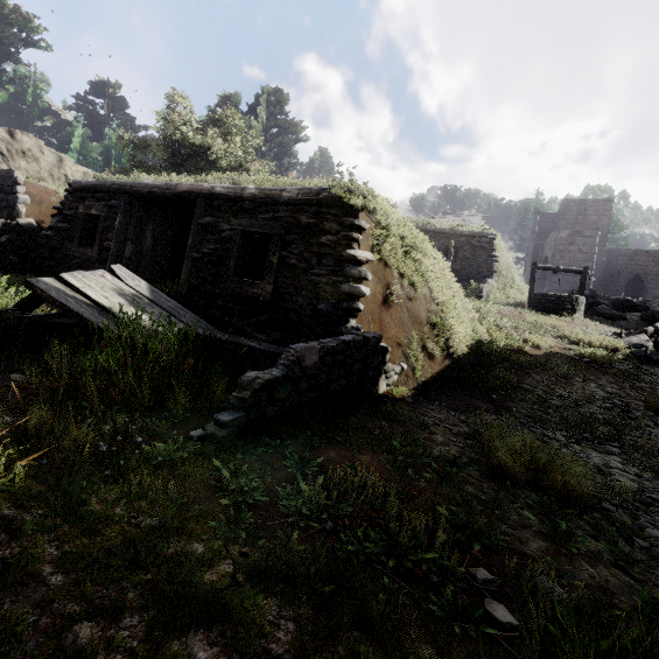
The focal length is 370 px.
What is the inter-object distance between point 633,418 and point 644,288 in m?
37.6

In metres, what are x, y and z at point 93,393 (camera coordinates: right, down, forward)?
(-1.97, 0.53, 3.06)

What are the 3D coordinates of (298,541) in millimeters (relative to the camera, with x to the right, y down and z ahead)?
(-191, 1245, 2241)

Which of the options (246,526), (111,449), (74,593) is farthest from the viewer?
(111,449)

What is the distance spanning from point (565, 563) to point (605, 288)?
42551 mm

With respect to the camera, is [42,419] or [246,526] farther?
[42,419]

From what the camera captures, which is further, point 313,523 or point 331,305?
point 331,305

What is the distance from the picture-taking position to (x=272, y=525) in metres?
2.33

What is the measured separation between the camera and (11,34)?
26.0 meters

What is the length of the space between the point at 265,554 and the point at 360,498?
33.1 inches

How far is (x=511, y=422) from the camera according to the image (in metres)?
5.39

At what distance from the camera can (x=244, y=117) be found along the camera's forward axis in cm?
3117

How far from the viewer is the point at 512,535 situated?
2.79 metres

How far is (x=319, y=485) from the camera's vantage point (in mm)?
2736

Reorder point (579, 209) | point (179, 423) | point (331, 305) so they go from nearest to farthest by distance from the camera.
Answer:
point (179, 423) → point (331, 305) → point (579, 209)

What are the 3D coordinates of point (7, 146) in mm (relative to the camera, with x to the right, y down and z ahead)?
(-14588, -8317, 16109)

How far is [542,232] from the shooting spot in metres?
42.2

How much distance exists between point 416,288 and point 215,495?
5.68 metres

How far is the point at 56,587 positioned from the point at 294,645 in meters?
0.98

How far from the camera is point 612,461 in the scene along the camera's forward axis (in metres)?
4.90

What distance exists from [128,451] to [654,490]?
5245 millimetres

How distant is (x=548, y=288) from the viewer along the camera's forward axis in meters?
31.6

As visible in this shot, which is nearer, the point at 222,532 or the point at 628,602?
the point at 222,532
